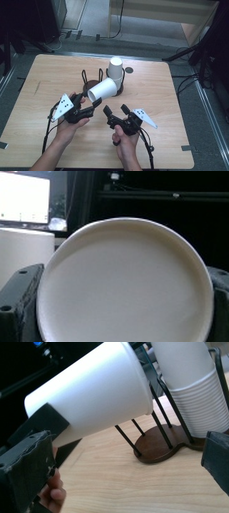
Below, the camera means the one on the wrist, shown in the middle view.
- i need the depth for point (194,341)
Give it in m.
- About 0.091 m from the camera.
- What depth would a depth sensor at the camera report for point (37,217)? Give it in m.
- 2.092 m, roughly.
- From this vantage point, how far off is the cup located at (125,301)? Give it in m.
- Maybe 0.094 m.
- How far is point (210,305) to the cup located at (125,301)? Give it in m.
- They're about 0.029 m apart.
